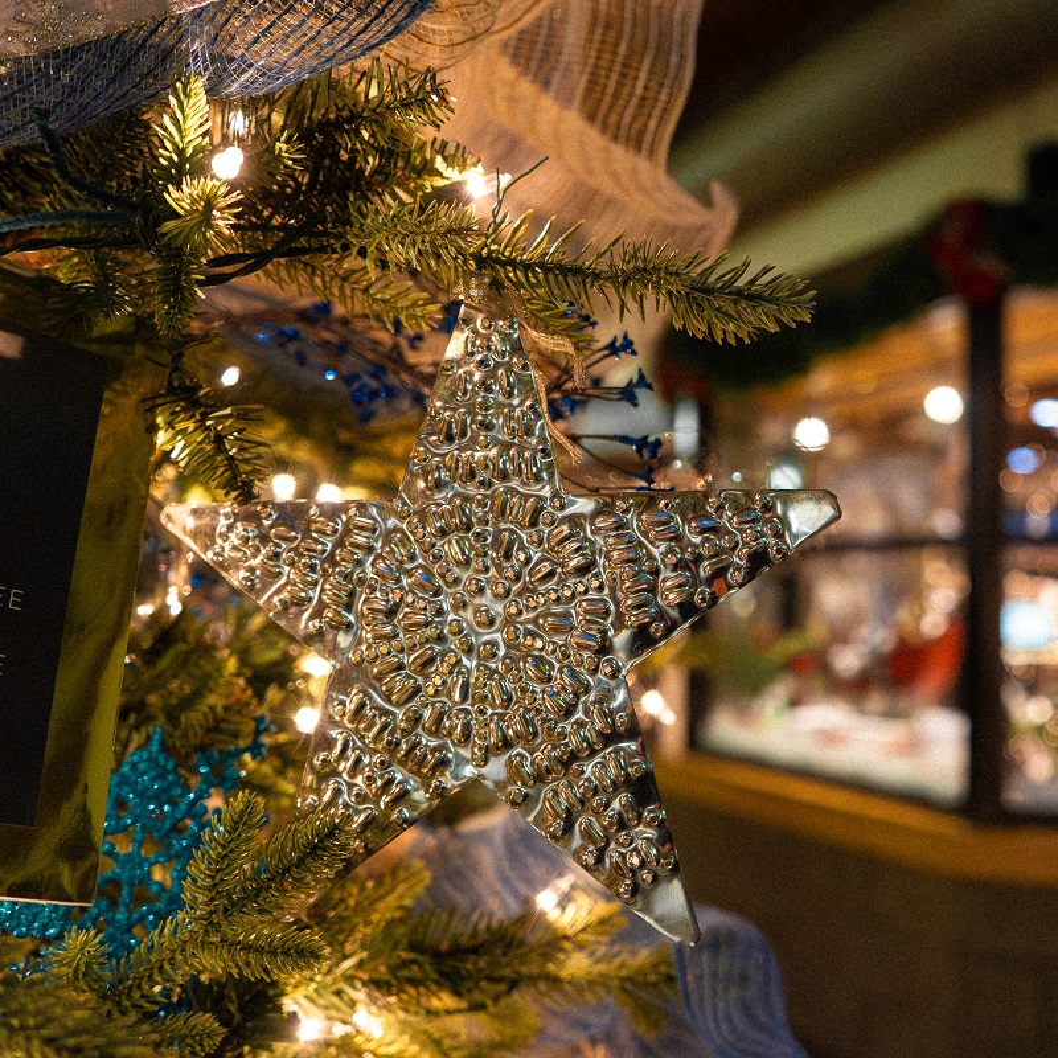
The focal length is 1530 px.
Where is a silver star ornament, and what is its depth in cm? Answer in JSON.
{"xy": [496, 620], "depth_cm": 45.8}
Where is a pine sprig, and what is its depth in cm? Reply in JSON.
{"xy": [240, 905], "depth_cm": 41.3}
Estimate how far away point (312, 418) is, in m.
0.53
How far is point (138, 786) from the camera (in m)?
0.47
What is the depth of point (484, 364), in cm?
46.9
